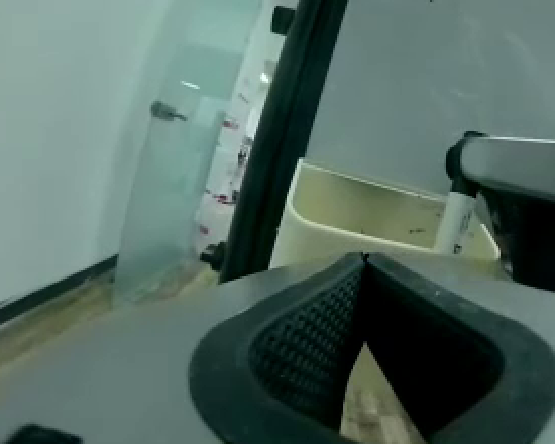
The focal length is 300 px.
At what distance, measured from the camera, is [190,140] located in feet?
6.847

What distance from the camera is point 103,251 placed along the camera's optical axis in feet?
5.717

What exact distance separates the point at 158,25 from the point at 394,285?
1.833 metres

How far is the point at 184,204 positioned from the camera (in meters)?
2.176

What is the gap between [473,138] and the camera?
14.3 centimetres

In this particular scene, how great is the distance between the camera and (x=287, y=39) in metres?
0.215

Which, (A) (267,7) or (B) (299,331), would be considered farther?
(A) (267,7)

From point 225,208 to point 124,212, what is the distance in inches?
32.41

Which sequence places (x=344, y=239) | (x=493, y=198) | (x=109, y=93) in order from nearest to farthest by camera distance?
(x=344, y=239) < (x=493, y=198) < (x=109, y=93)

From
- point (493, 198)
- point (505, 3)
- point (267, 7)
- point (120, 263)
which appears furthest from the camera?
point (267, 7)

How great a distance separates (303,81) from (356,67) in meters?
0.047

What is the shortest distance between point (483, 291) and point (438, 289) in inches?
0.51

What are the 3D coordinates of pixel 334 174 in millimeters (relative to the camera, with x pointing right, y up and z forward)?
(35, 29, 190)

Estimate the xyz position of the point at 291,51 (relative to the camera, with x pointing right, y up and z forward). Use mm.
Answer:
(6, 132, 217)

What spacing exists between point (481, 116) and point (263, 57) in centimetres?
246.6

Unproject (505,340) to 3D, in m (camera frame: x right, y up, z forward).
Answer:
(0.048, -0.031, 0.060)

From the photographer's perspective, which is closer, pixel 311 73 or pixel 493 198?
pixel 493 198

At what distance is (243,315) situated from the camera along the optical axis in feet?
0.279

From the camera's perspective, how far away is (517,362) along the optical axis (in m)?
0.053

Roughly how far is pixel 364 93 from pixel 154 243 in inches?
78.79

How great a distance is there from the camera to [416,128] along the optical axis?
0.231 metres

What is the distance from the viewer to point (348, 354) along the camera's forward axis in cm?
11.2
